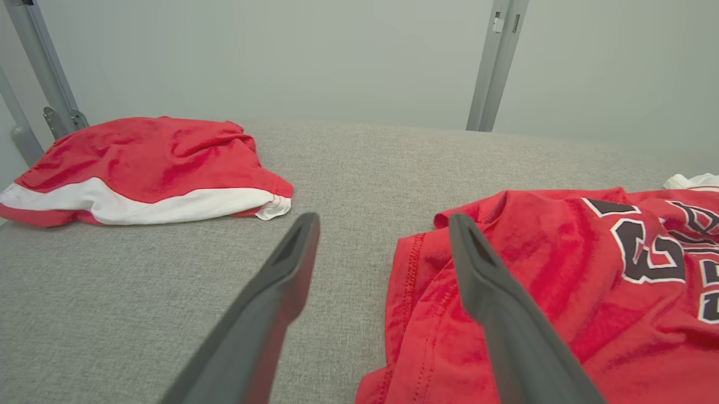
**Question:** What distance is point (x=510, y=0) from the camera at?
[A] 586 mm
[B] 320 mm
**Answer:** A

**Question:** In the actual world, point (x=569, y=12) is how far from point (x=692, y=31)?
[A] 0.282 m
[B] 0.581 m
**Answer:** A

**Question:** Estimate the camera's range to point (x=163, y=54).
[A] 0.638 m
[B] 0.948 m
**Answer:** A

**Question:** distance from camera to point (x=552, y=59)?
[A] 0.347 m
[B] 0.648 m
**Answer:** B

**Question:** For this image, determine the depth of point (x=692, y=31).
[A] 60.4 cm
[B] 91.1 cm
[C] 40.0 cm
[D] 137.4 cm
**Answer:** A

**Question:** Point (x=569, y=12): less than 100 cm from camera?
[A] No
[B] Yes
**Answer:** B

